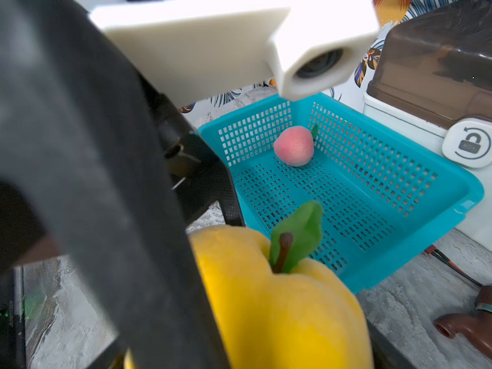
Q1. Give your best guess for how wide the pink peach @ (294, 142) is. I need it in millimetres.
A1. About 77 millimetres.

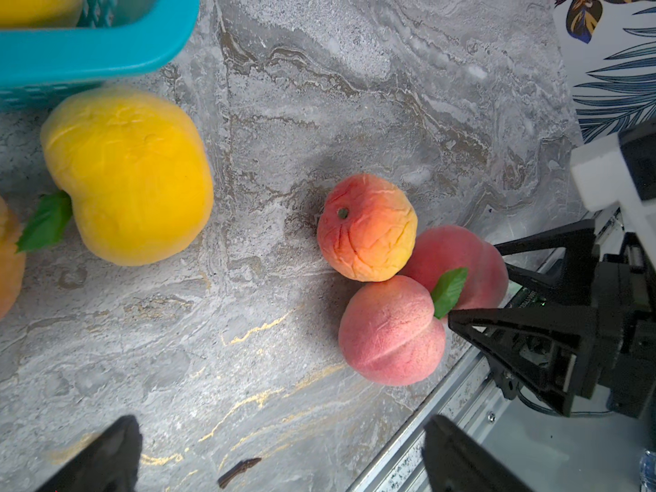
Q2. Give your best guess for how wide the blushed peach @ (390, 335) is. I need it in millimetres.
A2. About 66 millimetres.

